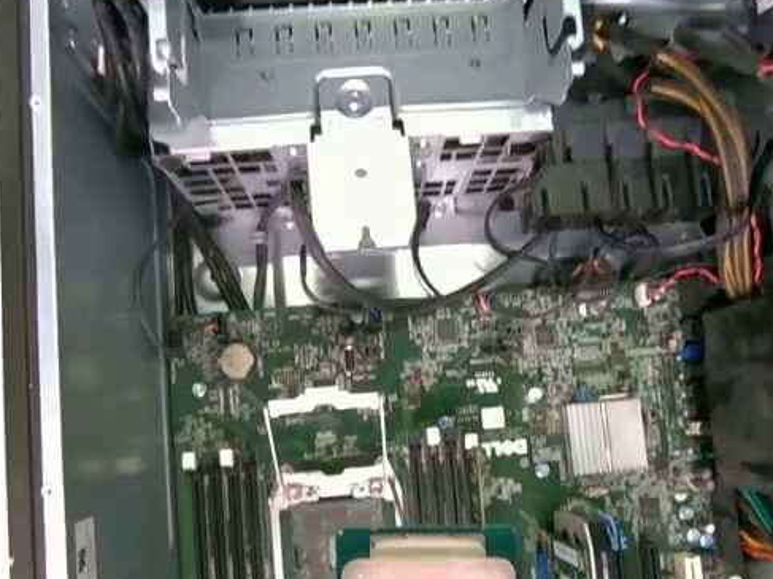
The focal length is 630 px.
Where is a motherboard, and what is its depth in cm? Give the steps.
Location: (530, 413)
Opposite edges: (178, 515), (711, 485)
Apparent size = √((711 - 178)² + (515 - 485)²) = 534 px
Actual size ≈ 30.6 cm
Depth = focal length · actual size / apparent size = 630 · 30.6 / 534 = 36.1 cm
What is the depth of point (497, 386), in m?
0.371
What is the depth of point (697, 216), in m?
0.324
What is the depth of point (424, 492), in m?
0.360
